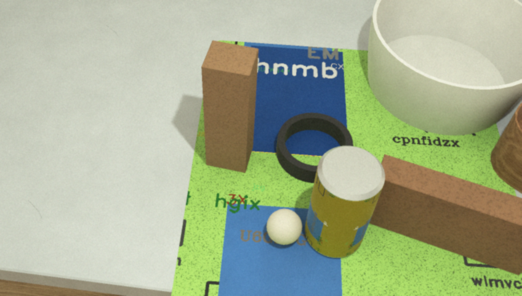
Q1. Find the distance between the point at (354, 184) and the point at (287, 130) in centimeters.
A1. 18.9

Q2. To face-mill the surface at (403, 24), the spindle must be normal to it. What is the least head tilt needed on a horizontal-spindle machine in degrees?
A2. 10

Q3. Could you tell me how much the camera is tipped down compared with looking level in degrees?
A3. 51

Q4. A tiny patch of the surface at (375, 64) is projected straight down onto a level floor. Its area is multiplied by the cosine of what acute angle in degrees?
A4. 83

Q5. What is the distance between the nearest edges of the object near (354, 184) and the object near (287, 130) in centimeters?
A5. 3.7

